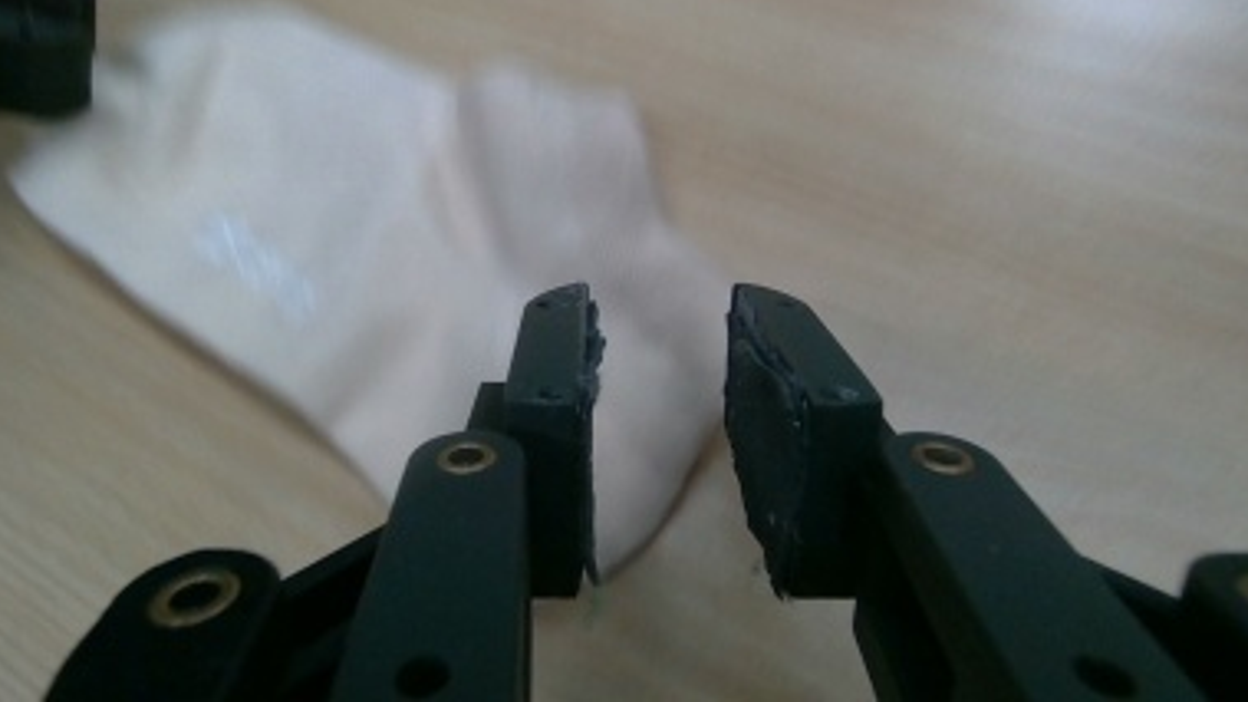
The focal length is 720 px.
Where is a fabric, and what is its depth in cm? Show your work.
Position in the image: (330, 199)
Edge pixels: (291, 404), (549, 79)
Size in pixels = √((549 - 291)² + (404 - 79)²) = 415 px
Physical size ≈ 9.3 cm
Distance from the camera = focal length × physical size / size in pixels = 720 × 9.3 / 415 = 16.1 cm
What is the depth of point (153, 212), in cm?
16.5
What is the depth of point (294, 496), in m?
0.13
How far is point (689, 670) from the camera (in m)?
0.11
